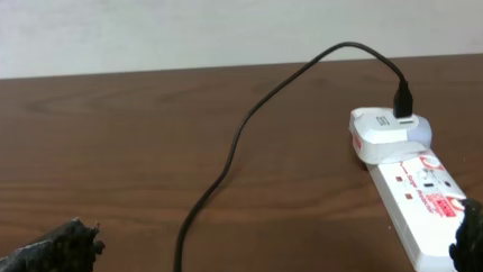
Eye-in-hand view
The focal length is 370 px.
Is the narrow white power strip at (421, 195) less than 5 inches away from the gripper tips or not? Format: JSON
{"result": false}
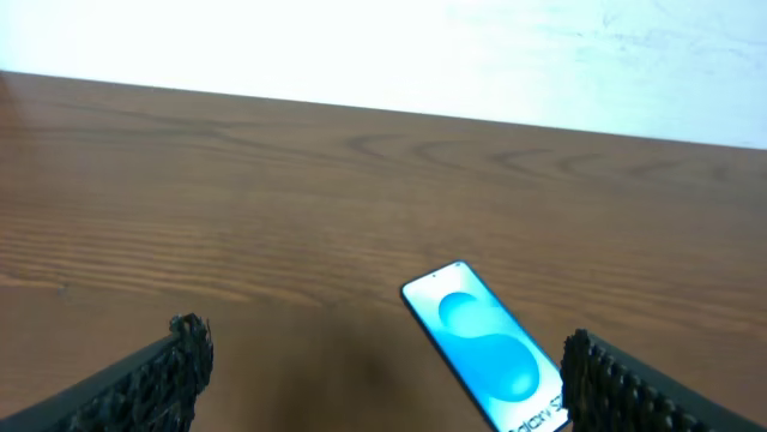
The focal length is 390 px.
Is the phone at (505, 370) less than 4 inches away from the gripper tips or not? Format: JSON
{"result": false}
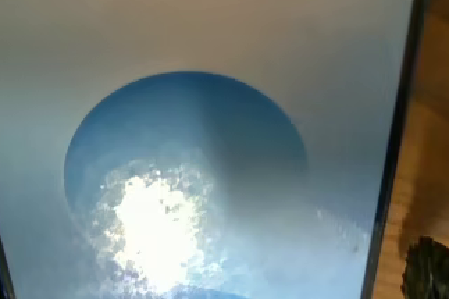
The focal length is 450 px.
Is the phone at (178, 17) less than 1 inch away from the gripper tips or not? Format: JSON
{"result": false}
